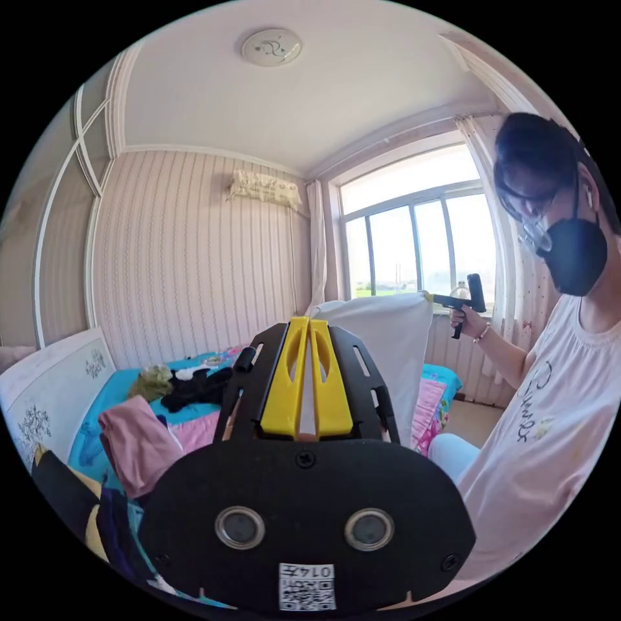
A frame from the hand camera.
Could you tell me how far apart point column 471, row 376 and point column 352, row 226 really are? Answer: Approx. 8.7 ft
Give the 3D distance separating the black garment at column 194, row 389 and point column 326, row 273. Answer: Approx. 7.4 ft
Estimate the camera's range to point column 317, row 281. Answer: Approx. 9.1 ft
